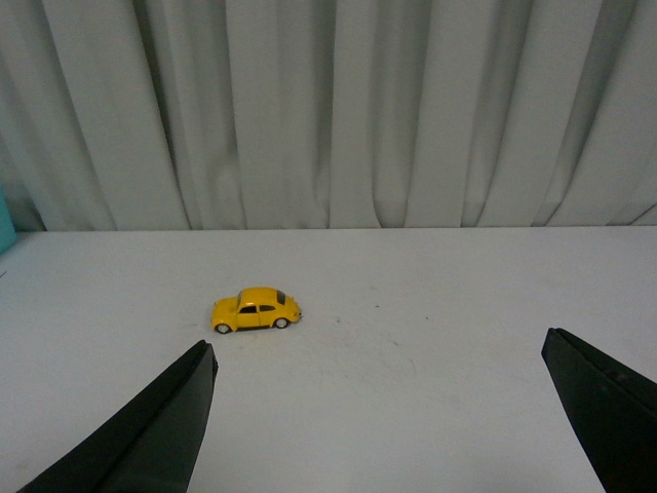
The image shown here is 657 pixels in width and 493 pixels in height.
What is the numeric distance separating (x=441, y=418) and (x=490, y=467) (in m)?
0.057

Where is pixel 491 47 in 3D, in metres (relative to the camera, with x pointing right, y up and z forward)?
(0.208, 0.261, 0.519)

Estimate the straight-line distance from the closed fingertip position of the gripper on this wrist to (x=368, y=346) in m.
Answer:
0.375

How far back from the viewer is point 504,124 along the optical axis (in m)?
0.576

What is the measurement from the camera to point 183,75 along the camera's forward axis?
527 mm

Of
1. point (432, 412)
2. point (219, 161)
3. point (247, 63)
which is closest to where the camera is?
point (432, 412)

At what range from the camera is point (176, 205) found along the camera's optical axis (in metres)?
0.637

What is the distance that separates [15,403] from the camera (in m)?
0.404

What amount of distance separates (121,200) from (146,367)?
304mm

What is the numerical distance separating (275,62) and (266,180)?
0.541ft

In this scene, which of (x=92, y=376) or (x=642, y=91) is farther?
(x=642, y=91)

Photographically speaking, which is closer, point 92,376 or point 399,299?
point 92,376

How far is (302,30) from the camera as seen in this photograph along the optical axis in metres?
0.507

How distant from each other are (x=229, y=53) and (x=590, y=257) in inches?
24.04

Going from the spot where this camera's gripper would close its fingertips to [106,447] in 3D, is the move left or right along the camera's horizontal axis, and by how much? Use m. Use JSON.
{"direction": "left", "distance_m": 0.045}

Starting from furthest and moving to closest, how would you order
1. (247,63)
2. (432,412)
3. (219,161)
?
(219,161) > (247,63) > (432,412)

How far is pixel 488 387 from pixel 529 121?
0.370m

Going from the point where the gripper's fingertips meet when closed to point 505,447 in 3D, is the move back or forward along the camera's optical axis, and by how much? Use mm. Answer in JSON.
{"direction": "forward", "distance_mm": 254}

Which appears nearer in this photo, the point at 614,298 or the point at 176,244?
the point at 614,298

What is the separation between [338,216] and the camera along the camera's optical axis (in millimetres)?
637

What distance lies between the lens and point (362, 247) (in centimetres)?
67.1

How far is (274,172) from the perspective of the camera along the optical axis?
23.72 inches

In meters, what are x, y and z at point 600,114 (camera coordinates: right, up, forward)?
(0.369, 0.186, 0.550)

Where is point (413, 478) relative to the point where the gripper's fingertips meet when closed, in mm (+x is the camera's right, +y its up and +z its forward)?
(61, -163, 232)

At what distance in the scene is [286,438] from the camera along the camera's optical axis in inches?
14.37

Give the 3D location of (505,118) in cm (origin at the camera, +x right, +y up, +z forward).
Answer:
(24.8, 18.7, 57.1)

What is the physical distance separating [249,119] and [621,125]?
513mm
